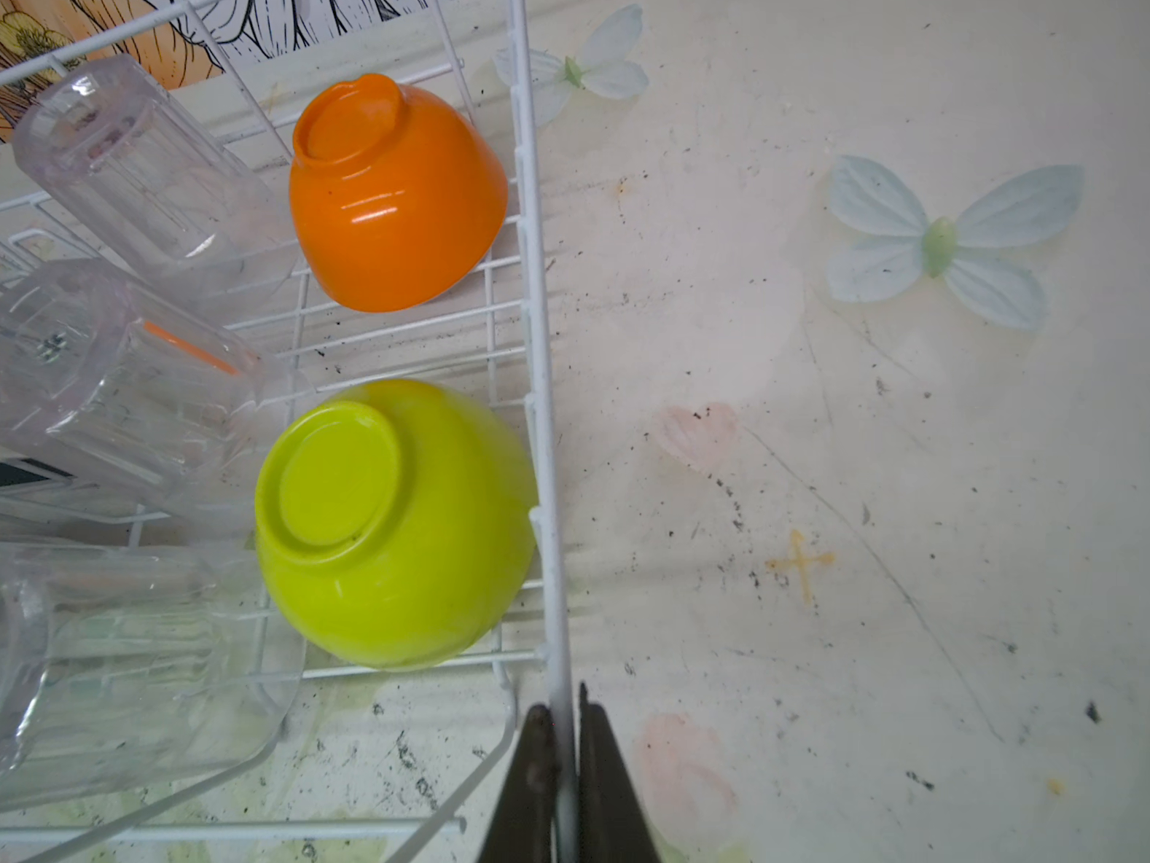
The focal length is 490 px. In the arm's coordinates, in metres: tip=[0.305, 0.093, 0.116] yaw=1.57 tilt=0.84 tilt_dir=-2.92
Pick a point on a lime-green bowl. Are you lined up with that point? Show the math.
Lime-green bowl: pixel (387, 520)
Spot straight below the gripper: (627, 685)
Offset right in the picture ≈ -0.056 m
Offset up in the picture ≈ 0.047 m
Picture right, in the arm's axes = (cos(yaw), sin(yaw)) = (cos(1.57), sin(1.57)) = (0.001, 1.000)
Picture up, in the arm's axes = (-sin(yaw), cos(yaw)) = (-1.000, 0.001)
Move = offset right * picture right + offset up * picture up = -0.056 * (0.001, 1.000) + 0.047 * (-1.000, 0.001) = (-0.047, -0.056) m
Target = tip + move = (0.305, 0.093) + (-0.047, -0.056) = (0.258, 0.037) m
Distance to move = sqrt((-0.047)^2 + (-0.056)^2) = 0.073 m
Lined up (within 0.02 m)? 0.073 >= 0.02, so no
